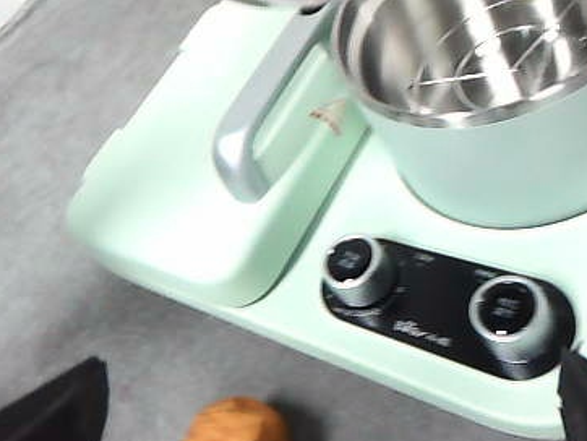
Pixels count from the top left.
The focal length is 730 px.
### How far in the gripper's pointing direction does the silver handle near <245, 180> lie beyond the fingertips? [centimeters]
26.7

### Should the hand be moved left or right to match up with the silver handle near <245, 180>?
left

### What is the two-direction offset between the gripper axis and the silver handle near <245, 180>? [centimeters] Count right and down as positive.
[-4.7, 5.9]

